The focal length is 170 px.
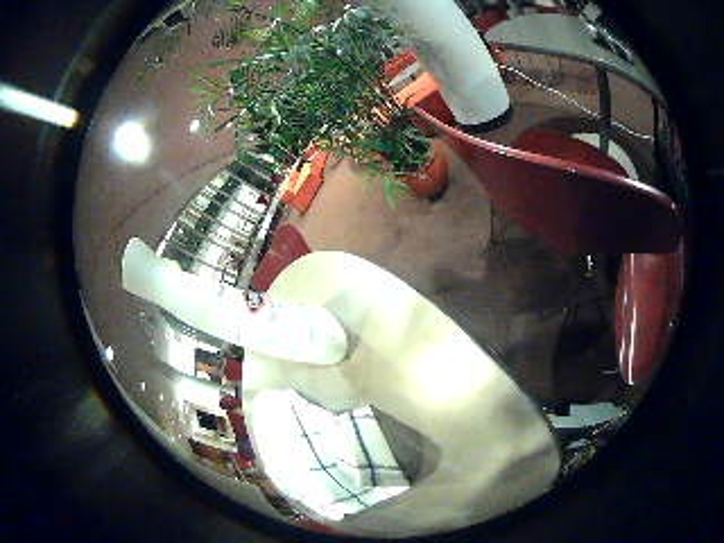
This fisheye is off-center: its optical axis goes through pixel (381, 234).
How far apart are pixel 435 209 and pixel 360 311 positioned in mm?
1122

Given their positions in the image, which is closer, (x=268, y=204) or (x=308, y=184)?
(x=308, y=184)

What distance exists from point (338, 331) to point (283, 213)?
5.84 metres

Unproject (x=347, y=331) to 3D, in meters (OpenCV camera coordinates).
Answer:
(-0.045, 0.129, 0.190)

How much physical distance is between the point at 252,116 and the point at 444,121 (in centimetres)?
163.5

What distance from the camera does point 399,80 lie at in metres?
2.48

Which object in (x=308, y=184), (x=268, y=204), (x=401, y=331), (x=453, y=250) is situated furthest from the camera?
(x=268, y=204)

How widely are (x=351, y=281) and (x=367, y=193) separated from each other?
73.88 inches

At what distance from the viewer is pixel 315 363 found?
153mm

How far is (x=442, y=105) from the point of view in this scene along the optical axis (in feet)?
4.45

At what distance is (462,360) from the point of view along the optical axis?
9.9 cm

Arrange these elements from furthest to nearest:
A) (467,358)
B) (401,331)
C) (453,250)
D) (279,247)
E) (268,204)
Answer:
(268,204)
(453,250)
(279,247)
(401,331)
(467,358)

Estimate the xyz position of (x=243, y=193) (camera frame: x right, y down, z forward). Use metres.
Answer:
(-4.726, -1.171, 4.668)

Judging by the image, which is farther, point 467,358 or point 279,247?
point 279,247

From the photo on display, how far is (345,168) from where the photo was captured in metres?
3.13

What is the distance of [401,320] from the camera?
15.2 centimetres

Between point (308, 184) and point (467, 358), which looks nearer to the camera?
point (467, 358)

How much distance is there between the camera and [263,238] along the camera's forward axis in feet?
14.63

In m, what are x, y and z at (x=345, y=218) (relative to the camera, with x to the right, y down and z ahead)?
(-0.489, -0.127, 2.162)

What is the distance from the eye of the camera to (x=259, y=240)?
430.2cm

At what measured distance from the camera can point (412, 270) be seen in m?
1.12

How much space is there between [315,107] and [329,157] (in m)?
4.11

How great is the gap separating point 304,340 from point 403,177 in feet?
3.42
